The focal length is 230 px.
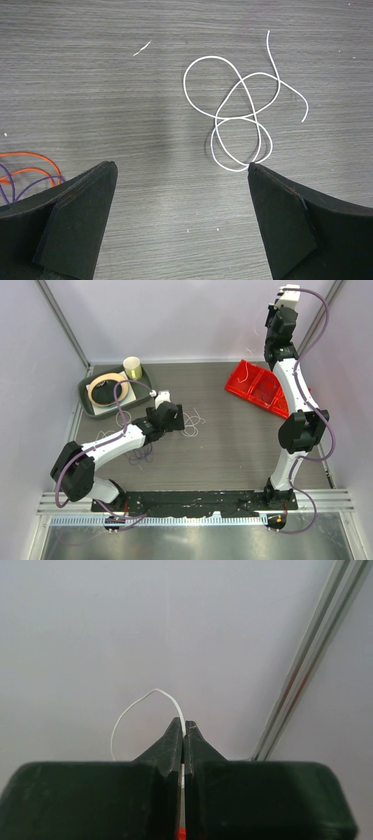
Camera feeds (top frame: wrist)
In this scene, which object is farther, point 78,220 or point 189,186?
point 189,186

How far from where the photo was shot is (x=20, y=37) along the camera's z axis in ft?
0.716

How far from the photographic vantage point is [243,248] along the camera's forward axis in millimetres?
264

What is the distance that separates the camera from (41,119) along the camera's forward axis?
0.736 feet

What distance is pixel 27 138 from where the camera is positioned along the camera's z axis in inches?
8.78

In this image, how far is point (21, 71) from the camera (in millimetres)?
220

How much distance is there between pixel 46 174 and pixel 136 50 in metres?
0.155

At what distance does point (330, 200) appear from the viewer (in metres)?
0.084

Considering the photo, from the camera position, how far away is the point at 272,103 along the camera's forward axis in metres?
0.263

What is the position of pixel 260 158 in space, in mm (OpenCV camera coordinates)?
(84, 20, 263)

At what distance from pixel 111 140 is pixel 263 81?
0.180 metres

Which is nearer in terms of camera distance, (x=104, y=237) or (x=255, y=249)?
(x=104, y=237)

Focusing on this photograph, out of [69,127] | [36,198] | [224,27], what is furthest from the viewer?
[224,27]

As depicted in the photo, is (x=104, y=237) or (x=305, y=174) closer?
(x=104, y=237)

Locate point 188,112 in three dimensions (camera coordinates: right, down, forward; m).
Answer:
(0.002, -0.031, 0.248)

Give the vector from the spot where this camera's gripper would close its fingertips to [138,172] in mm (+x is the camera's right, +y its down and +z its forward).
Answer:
(-48, 15, 92)

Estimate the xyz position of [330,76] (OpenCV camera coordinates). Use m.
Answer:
(0.174, -0.078, 0.274)

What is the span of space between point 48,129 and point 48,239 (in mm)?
182

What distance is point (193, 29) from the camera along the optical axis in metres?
0.245

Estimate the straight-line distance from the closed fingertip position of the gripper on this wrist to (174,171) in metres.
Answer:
0.100

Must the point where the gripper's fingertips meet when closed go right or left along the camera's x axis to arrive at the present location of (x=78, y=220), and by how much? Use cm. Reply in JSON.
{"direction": "left", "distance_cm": 4.3}

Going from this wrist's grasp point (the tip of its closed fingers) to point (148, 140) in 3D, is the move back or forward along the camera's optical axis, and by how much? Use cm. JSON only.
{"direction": "forward", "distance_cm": 9.3}

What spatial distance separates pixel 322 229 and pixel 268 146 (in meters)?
0.202

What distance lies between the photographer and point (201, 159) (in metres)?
0.252

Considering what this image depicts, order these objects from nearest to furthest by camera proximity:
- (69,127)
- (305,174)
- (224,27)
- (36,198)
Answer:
1. (36,198)
2. (69,127)
3. (224,27)
4. (305,174)

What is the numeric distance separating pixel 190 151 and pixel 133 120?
6.9 centimetres

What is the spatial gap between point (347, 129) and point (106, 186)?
11.41 inches
